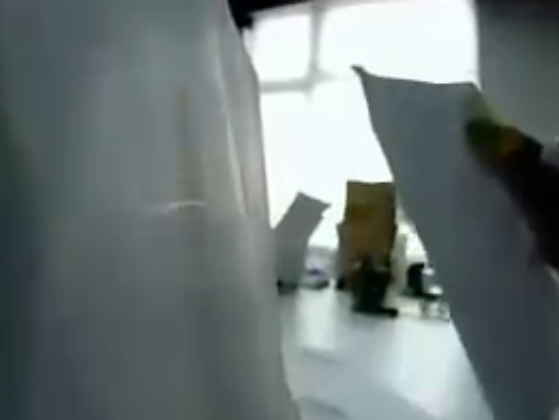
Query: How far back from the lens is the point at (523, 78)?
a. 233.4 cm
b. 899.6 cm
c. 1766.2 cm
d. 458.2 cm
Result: a. 233.4 cm
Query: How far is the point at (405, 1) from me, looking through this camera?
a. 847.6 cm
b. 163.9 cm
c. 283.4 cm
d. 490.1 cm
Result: c. 283.4 cm
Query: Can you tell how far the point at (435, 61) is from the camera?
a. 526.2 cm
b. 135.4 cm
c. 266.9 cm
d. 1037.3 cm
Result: c. 266.9 cm
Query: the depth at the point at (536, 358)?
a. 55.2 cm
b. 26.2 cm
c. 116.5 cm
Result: b. 26.2 cm
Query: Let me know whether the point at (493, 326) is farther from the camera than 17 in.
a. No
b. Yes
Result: a. No
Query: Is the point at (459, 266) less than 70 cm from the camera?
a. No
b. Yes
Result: b. Yes
